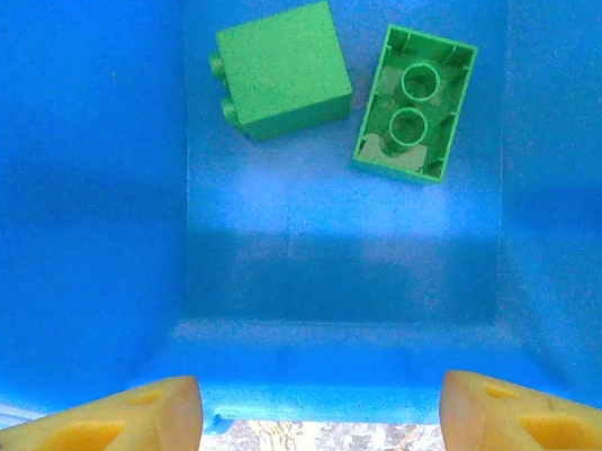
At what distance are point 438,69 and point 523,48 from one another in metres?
0.031

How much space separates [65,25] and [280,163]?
0.089 m

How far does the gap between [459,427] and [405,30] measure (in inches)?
4.91

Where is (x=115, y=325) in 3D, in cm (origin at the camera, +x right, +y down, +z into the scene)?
(-5.3, 2.9, 12.6)

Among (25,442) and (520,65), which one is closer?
(25,442)

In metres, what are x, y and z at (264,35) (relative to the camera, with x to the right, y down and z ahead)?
(-0.012, -0.062, 0.145)

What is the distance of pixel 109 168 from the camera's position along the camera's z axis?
124 millimetres

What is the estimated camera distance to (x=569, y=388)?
121mm

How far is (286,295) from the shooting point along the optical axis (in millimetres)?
177

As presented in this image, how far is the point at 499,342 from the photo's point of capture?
0.160 metres

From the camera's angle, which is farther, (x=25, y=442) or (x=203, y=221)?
(x=203, y=221)

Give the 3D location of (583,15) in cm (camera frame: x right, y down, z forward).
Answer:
(8.0, -6.0, 12.2)

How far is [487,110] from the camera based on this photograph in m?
0.170

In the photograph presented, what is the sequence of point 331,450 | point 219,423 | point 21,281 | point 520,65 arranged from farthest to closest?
point 331,450 > point 520,65 > point 219,423 > point 21,281

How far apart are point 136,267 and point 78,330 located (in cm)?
3.3

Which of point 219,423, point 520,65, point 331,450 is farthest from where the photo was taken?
point 331,450

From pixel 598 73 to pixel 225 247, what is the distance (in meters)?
0.136

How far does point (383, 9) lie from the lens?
0.172 meters

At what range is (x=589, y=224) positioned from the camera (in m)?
0.116

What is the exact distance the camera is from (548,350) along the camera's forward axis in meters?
0.133

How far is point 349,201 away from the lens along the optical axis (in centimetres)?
17.4

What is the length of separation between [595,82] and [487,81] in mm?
59

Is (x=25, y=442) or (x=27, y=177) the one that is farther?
(x=27, y=177)
